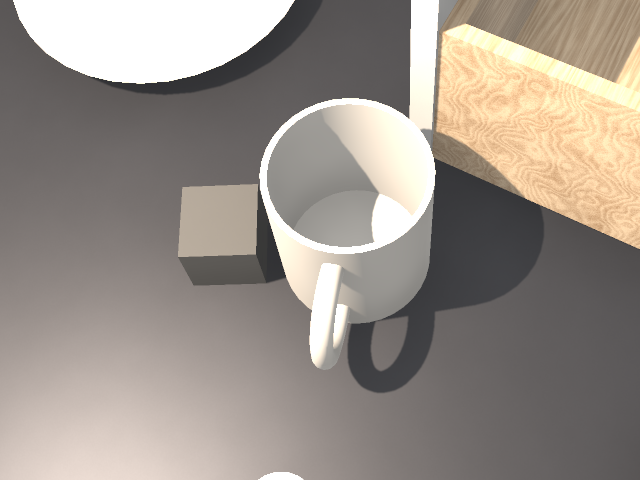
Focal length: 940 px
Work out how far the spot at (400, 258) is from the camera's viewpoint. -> It's roughly 40.3 cm from the lens.
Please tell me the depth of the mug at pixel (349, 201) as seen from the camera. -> I'd say 48.3 cm.
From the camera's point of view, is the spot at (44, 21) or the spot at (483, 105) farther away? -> The spot at (44, 21), I'd say.
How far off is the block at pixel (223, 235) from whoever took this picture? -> The camera is 44.4 cm from the block at pixel (223, 235).
